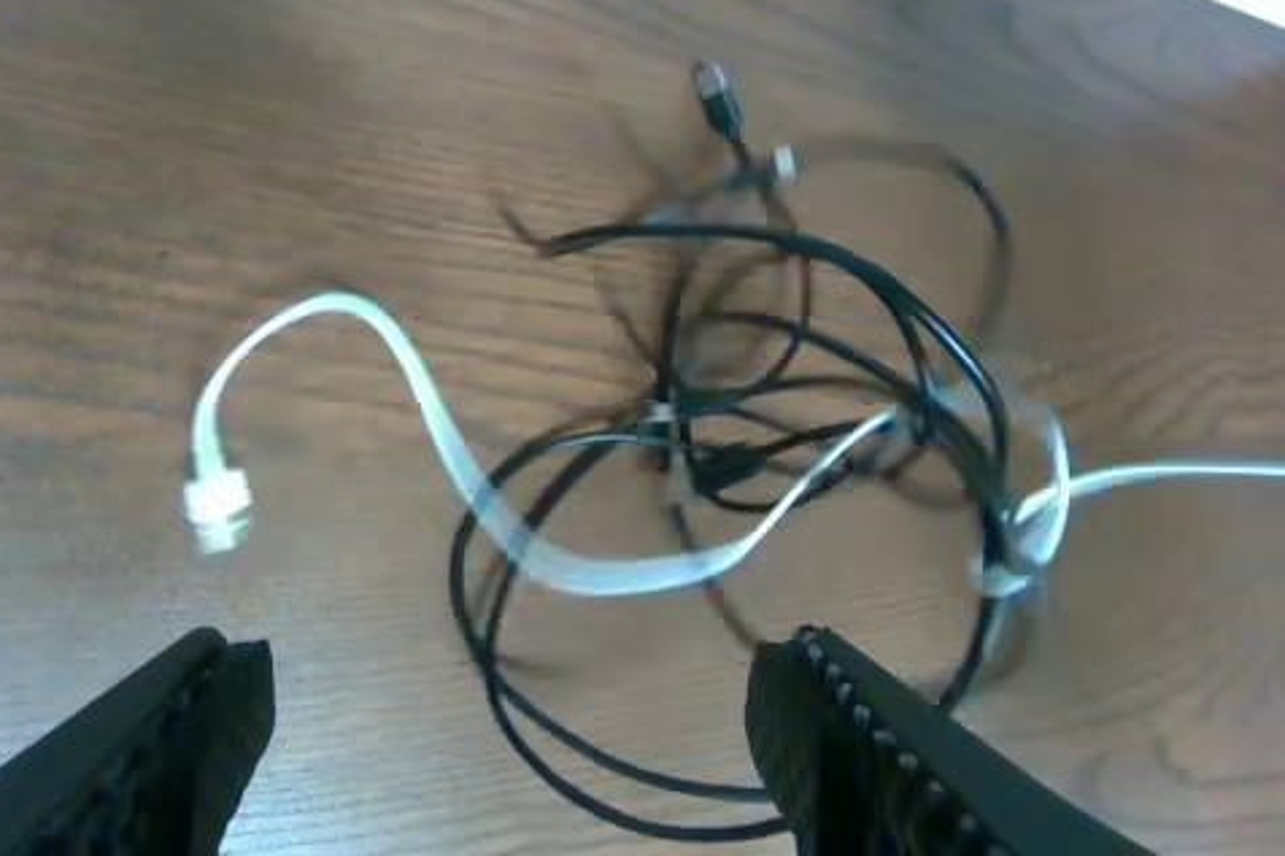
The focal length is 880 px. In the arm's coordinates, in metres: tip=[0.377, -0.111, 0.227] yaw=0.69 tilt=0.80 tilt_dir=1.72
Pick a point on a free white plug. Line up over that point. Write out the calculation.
Free white plug: pixel (220, 509)
Spot straight below the gripper: (192, 592)
Offset right in the image ~ 0.007 m
Offset up in the image ~ 0.028 m
Image right, in the arm's axes = (cos(yaw), sin(yaw)) = (cos(0.69), sin(0.69)) = (0.771, 0.637)
Image up, in the arm's axes = (-sin(yaw), cos(yaw)) = (-0.637, 0.771)
Move = offset right * image right + offset up * image up = 0.007 * (0.771, 0.637) + 0.028 * (-0.637, 0.771) = (-0.012, 0.026) m
Goal = tip + move = (0.377, -0.111) + (-0.012, 0.026) = (0.365, -0.085) m
Distance to move = sqrt((-0.012)**2 + 0.026**2) = 0.029 m
Lined up to begin with (within 0.02 m)? 0.029 >= 0.02, so no
